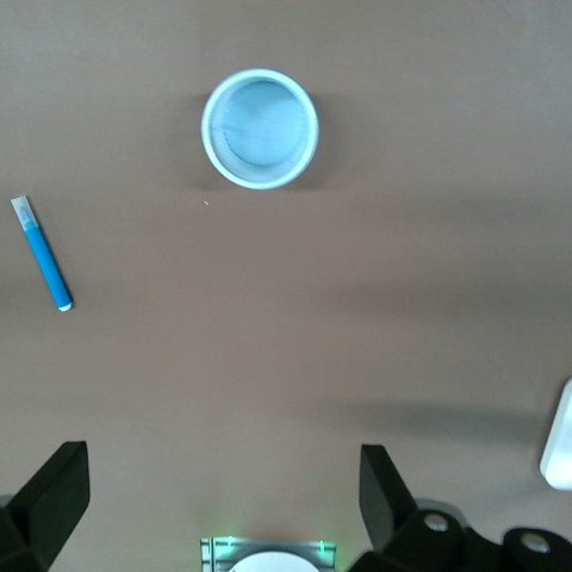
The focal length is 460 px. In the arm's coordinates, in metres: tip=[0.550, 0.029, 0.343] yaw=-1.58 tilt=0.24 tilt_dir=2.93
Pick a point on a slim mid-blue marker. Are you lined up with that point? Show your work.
Slim mid-blue marker: at (36, 238)
Spot straight below the gripper: (262, 230)
Offset right in the image ≈ -0.245 m
Offset up in the image ≈ -0.009 m
Image right, in the arm's axes = (cos(yaw), sin(yaw)) = (cos(-1.58), sin(-1.58)) = (-0.009, -1.000)
Image up, in the arm's axes = (-sin(yaw), cos(yaw)) = (1.000, -0.009)
Move = offset right · image right + offset up · image up = -0.245 · (-0.009, -1.000) + (-0.009) · (1.000, -0.009) = (-0.007, 0.245) m
Goal = tip + move = (0.550, 0.029) + (-0.007, 0.245) = (0.543, 0.274) m
Distance to move = √((-0.007)² + 0.245²) = 0.245 m
Lined up (within 0.02 m)? 0.245 ≥ 0.02, so no
